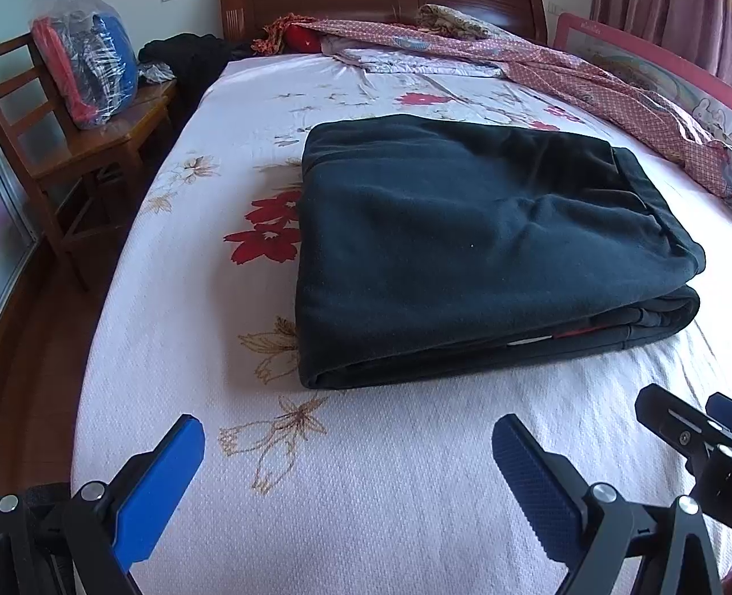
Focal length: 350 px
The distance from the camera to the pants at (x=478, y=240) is 18.0 cm.
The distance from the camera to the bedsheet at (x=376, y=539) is 11.8 cm.
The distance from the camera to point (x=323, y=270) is 16.8 cm.
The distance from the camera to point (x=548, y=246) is 18.0 cm.
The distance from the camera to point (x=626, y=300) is 15.1 cm.
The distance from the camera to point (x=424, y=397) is 16.7 cm.
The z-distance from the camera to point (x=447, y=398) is 16.7 cm.
